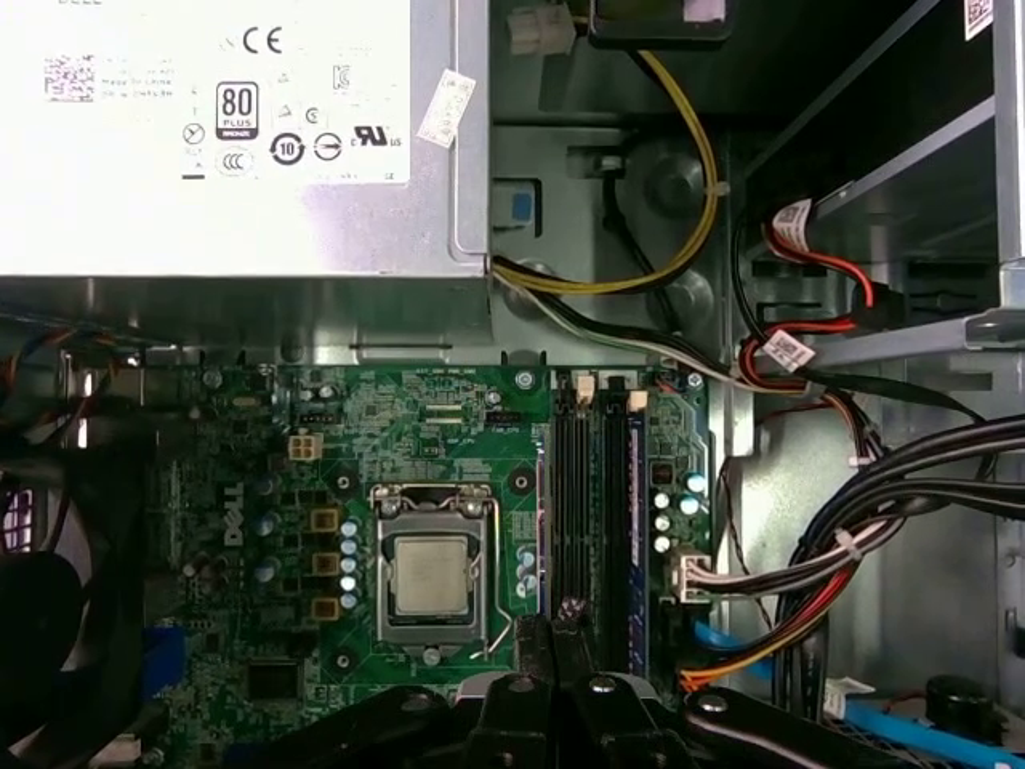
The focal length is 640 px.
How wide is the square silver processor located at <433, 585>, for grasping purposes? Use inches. Approx. 1.2 in.
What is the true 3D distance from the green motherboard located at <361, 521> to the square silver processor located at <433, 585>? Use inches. Approx. 1.6 in.
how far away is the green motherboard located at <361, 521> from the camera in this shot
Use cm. Approx. 26.6 cm.
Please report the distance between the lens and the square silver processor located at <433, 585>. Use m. Approx. 0.262 m.
